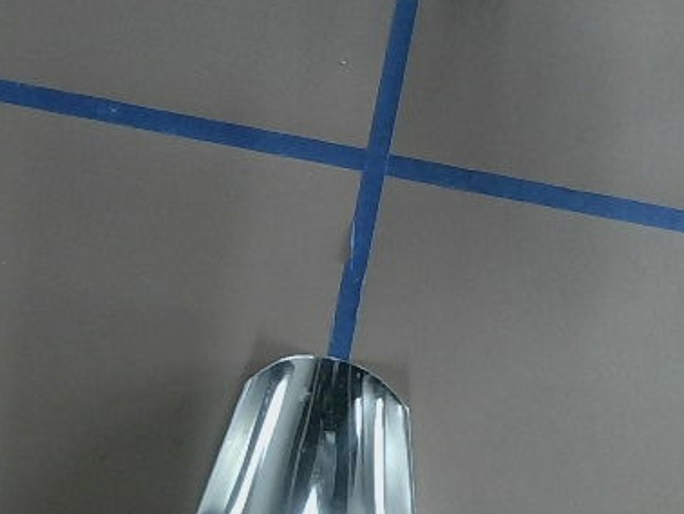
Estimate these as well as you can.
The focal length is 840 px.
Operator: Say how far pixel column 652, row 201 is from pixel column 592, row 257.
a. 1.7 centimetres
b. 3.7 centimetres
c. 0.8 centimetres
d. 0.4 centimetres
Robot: b
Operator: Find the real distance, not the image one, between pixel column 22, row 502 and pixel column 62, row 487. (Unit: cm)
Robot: 1.8 centimetres
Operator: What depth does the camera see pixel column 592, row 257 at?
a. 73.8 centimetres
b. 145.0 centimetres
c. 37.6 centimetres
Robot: c
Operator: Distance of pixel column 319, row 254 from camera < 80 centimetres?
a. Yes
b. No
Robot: a
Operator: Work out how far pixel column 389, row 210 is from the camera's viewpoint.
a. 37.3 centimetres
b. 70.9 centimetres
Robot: a
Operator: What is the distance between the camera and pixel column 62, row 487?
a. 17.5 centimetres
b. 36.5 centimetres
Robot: b
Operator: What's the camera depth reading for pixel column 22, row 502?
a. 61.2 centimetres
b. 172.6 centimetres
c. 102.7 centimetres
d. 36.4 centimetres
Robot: d
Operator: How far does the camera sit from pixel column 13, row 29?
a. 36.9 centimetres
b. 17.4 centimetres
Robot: a
